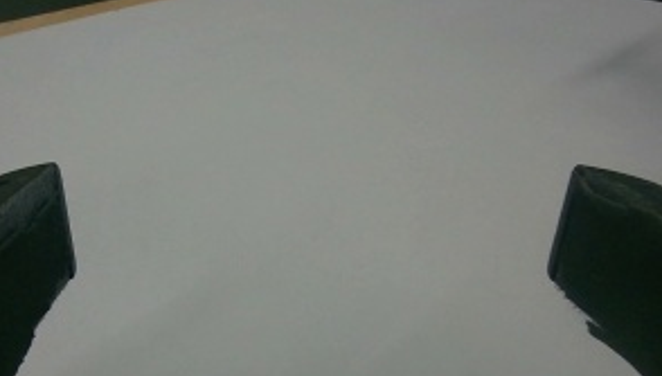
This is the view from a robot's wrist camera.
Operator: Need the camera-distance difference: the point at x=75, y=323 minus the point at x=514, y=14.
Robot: about -31.5 cm
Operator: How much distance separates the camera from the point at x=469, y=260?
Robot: about 20.3 cm
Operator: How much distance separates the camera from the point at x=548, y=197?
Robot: about 24.2 cm
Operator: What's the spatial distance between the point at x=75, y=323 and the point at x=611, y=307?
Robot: about 15.6 cm
